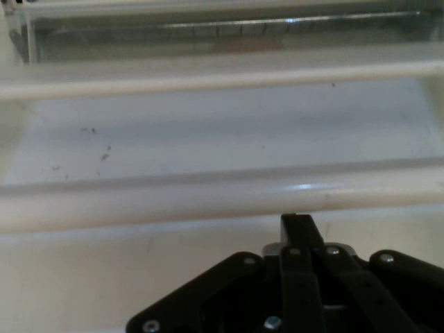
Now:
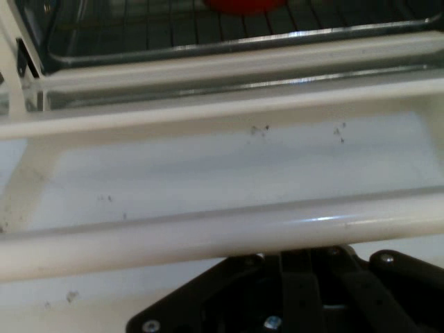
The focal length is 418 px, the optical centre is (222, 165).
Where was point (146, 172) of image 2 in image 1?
[131, 106]
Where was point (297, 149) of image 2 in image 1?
[286, 90]
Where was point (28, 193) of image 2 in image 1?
[9, 121]
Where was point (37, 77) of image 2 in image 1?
[20, 2]
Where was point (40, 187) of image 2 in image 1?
[22, 116]
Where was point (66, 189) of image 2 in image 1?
[48, 118]
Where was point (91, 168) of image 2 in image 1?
[75, 100]
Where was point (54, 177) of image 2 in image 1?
[36, 107]
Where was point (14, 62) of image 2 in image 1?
out of view
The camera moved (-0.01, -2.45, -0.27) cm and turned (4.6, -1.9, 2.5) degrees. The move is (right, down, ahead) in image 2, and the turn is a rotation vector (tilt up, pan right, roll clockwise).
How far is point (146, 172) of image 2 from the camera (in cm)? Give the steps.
Same point in image 1: (131, 106)
Lens distortion: small
Corrected for the turn = (131, 106) rotated by (-4.6, 1.9, -2.5) degrees = (144, 144)
Parallax in y = 144 - 172 = -28 px
Pixels from centre = 144 - 165 = -21 px
Depth = (focal length × move down - pixels from centre × move ahead) / parallax = (418 × (-2.45) - (-21) × (-0.27)) / (-28) = (-1024.1 - 5.67) / (-28) = -1029.77 / (-28) = 36.8 cm
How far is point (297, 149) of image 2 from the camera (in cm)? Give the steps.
Same point in image 1: (286, 90)
Lens distortion: small
Corrected for the turn = (286, 90) rotated by (-4.6, 1.9, -2.5) degrees = (297, 121)
Parallax in y = 121 - 149 = -28 px
Pixels from centre = 121 - 165 = -44 px
Depth = (focal length × move down - pixels from centre × move ahead) / parallax = (418 × (-2.45) - (-44) × (-0.27)) / (-28) = (-1024.1 - 11.88) / (-28) = -1035.98 / (-28) = 37.0 cm
